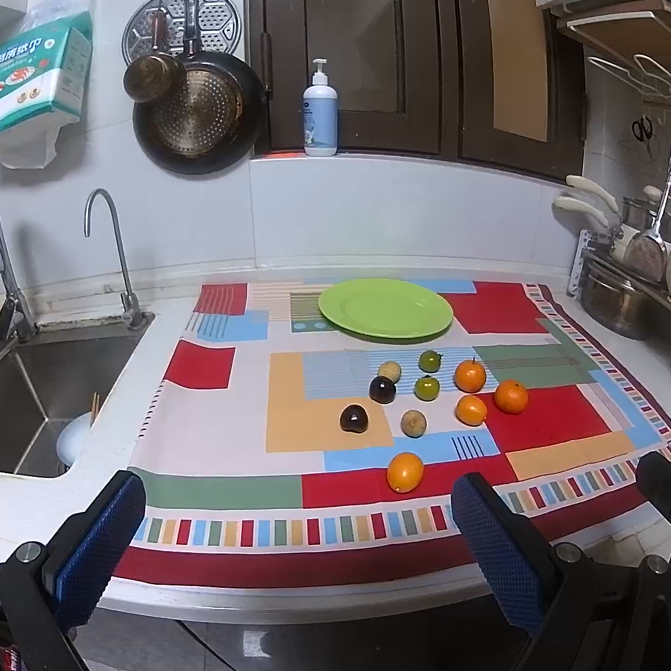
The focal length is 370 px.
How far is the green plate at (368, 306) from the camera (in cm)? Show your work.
Real size: about 21.8 cm
Endpoints: (318, 301), (452, 315)
Size in the image = sqrt((452 - 318)^2 + (315 - 301)^2) = 135 px
Depth = focal length * real size / size in the image = 370 * 21.8 / 135 = 59.7 cm
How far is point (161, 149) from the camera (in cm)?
50.4
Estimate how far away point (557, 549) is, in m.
0.063
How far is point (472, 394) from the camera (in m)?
0.413
